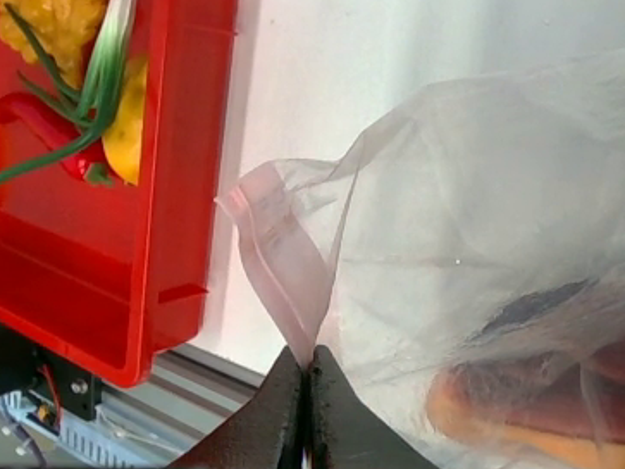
closer to camera: point (281, 364) or point (43, 393)? Between point (281, 364) and point (43, 393), the one more in the foreground is point (281, 364).
Any idea how far point (439, 90) is from point (188, 249)? Point (439, 90) and point (188, 249) sit about 19 cm from each other.
Determine whether point (188, 249) is positioned at a distance of less than 20 cm from the camera. Write 1 for yes and 0 for no. 0
Depth estimate for point (512, 376), please. Point (512, 376) appears at a camera distance of 35 cm.
